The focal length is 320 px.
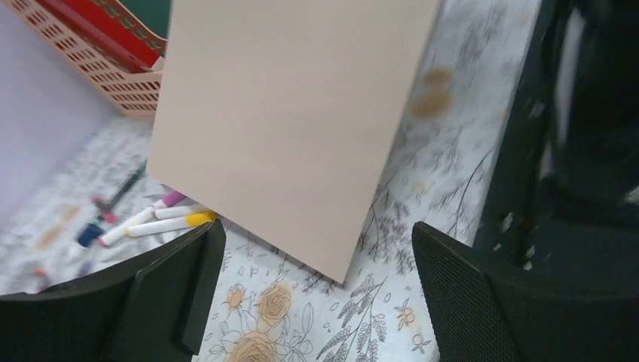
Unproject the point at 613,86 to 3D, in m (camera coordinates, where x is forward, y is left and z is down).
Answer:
(0.192, -0.175, -0.059)

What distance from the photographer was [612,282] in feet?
0.538

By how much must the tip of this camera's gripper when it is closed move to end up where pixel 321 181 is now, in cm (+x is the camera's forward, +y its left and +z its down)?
(7.8, -0.2, -2.1)

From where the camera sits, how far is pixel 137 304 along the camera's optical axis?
0.260 feet

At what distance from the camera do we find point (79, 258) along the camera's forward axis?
39.0cm

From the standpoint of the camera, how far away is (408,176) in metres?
0.262

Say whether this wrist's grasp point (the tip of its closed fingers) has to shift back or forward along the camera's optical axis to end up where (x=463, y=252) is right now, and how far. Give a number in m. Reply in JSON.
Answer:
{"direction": "back", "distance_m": 0.047}

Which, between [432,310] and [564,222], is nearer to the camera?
[432,310]

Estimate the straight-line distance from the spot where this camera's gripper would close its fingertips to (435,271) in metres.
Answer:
0.055

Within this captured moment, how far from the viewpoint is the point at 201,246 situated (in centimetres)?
12.0

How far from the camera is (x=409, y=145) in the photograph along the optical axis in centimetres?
28.1

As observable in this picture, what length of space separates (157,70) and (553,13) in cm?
45.5

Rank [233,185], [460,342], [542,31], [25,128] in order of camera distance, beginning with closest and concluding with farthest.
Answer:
[460,342]
[233,185]
[542,31]
[25,128]

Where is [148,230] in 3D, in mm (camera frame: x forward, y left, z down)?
(354, 189, 50)

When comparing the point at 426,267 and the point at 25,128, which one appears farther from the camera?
the point at 25,128

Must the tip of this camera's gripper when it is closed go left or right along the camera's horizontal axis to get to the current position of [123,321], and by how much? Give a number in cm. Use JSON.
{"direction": "left", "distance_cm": 4.3}

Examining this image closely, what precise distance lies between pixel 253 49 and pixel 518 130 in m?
0.217

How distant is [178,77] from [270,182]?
0.142 m

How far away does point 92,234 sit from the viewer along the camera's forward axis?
0.392 m

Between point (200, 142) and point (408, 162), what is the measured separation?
0.181m

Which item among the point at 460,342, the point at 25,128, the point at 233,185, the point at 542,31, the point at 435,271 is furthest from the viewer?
the point at 25,128

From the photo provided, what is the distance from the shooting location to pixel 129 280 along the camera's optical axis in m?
0.079

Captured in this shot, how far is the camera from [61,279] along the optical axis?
0.378 m

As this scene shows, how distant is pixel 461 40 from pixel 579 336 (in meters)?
0.356

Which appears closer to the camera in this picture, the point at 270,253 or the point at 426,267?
the point at 426,267

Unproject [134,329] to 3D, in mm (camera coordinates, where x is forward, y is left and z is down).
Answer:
(78, 46, 35)

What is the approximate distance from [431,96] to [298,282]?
0.690 ft
